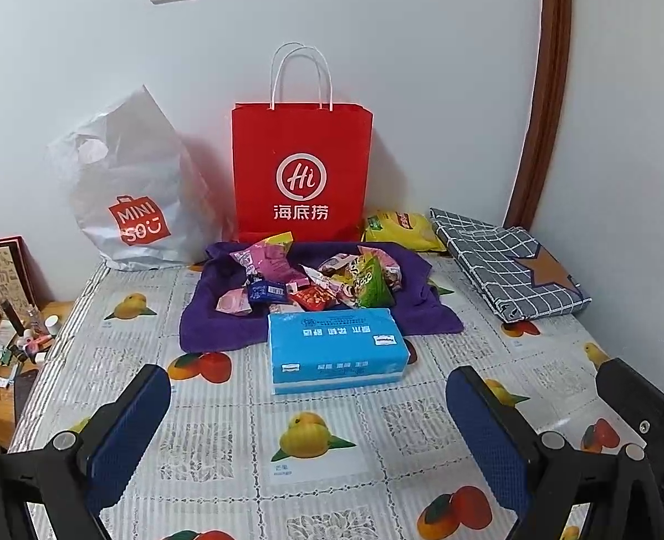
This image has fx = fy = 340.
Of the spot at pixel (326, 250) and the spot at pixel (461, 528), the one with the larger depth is the spot at pixel (326, 250).
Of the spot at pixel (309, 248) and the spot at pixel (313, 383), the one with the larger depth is the spot at pixel (309, 248).
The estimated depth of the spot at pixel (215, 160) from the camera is 60.7 cm.
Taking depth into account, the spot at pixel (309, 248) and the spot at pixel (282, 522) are 45.2 cm apart.
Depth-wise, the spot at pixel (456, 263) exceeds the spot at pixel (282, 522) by 41.4 cm.
